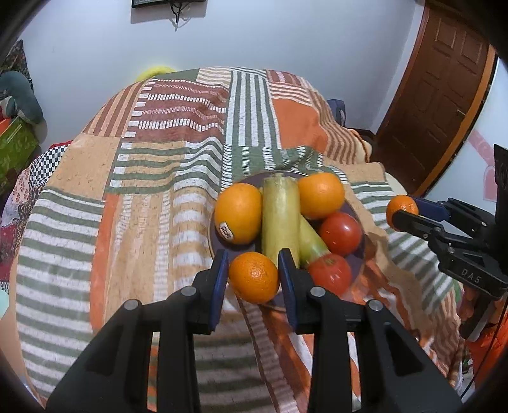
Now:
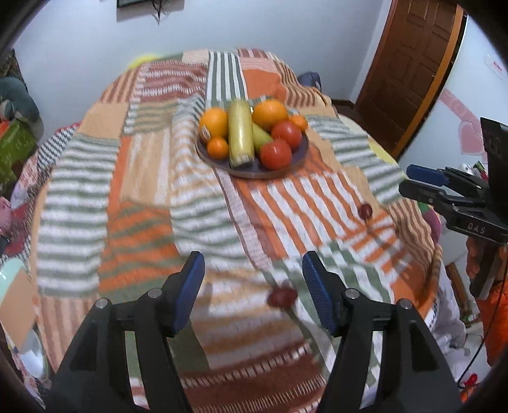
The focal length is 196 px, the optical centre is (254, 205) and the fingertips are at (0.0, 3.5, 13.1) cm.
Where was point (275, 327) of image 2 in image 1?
out of view
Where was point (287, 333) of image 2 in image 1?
out of view
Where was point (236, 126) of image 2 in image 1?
[276, 225]
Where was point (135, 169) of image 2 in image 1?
[121, 259]
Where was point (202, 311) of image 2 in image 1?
out of view
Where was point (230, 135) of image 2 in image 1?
[266, 238]
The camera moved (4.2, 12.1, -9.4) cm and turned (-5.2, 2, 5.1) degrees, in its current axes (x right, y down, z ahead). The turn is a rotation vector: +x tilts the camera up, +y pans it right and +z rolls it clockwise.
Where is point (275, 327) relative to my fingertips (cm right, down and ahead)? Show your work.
In image 1: out of view, so can't triangulate
Depth: about 14.2 cm
Right of the camera: about 1.8 cm
Down from the camera: about 10.4 cm
Offset = (right, down, depth) - fingertips = (1.8, 10.4, 14.2) - (0.0, 3.5, 13.1) = (1.8, 6.9, 1.1) cm
Would closing now pinch that exact spot? no
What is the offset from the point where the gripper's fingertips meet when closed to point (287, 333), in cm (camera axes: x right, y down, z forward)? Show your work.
In image 1: out of view, so can't triangulate
Depth: about 13.7 cm
Right of the camera: about 2.8 cm
Down from the camera: about 10.8 cm
Offset = (right, down, depth) - fingertips = (2.8, 10.8, 13.7) - (0.0, 3.5, 13.1) = (2.8, 7.3, 0.6) cm
Would closing now pinch that exact spot? no
